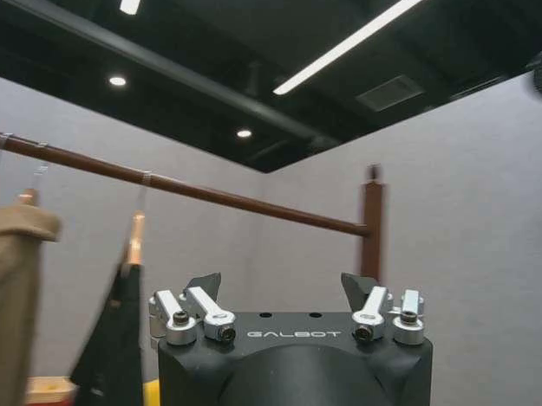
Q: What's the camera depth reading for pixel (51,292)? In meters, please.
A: 1.38 m from the camera.
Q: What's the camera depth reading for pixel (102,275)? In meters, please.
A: 1.47 m from the camera.
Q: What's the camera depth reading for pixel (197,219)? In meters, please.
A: 1.75 m from the camera.
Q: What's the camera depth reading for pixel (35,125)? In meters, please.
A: 1.37 m from the camera.
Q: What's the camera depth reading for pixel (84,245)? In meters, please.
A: 1.43 m from the camera.
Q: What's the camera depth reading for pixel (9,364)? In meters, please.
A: 0.49 m from the camera.
